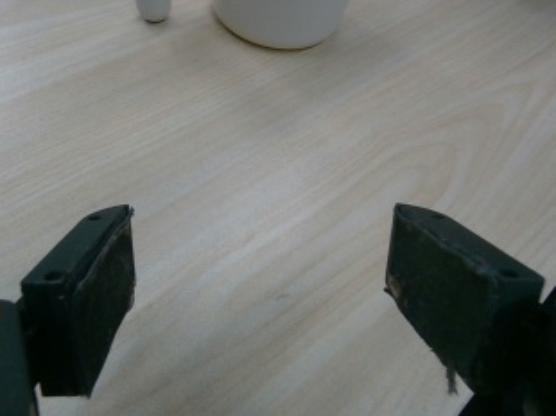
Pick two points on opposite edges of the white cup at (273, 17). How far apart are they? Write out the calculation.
Physical size ≈ 6.1 cm
Edge pixels: (217, 17), (339, 17)
Size in pixels = 339 - 217 = 122 px
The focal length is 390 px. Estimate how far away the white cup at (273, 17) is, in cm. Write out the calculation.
Distance = focal length × physical size / size in pixels = 390 × 6.1 / 122 = 19.5 cm
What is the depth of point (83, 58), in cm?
18.1
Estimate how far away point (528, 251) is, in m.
0.15
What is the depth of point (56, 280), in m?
0.07
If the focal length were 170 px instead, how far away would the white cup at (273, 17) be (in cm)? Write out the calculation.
Distance = focal length × physical size / size in pixels = 170 × 6.1 / 122 = 8.5 cm
